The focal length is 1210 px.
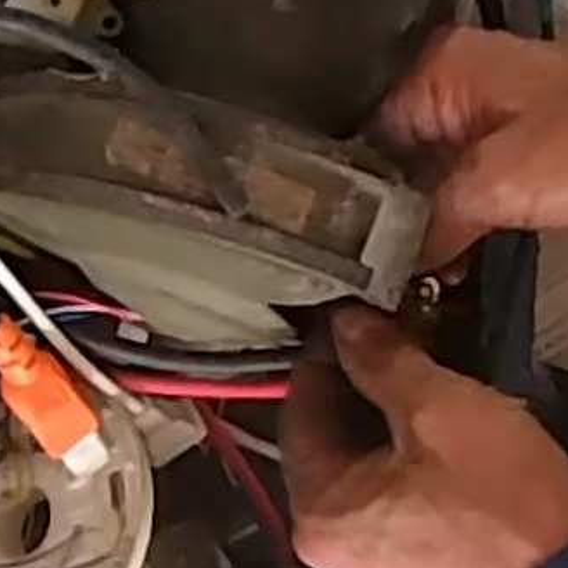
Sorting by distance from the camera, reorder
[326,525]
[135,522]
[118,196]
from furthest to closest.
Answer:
[135,522], [326,525], [118,196]

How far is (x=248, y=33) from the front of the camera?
38.5cm

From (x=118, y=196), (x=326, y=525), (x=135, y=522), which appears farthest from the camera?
(x=135, y=522)

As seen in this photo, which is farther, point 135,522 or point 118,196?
point 135,522

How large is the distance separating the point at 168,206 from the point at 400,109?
0.107 meters

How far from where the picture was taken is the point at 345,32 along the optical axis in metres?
0.391

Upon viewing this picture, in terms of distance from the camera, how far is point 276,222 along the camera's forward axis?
0.341 m

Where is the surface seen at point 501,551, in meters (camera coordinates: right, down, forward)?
(0.062, 0.076, 0.349)

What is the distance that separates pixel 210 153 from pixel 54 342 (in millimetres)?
114

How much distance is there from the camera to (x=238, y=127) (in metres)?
0.340

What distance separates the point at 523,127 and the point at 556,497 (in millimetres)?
112

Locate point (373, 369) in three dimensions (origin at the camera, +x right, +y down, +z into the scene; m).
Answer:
(0.029, 0.028, 0.392)

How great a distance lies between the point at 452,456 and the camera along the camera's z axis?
352mm

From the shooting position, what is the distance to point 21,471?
45.6 centimetres

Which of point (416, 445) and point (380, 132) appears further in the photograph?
point (380, 132)

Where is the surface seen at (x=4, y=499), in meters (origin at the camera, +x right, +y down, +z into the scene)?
(-0.103, 0.080, 0.444)

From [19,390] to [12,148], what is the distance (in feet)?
0.293

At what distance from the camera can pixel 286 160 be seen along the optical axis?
1.120 ft

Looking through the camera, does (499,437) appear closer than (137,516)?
Yes

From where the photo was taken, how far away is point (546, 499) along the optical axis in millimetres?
345

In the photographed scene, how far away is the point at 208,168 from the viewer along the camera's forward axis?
1.110 feet

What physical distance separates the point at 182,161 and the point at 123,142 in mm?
18

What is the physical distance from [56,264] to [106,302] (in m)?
0.023
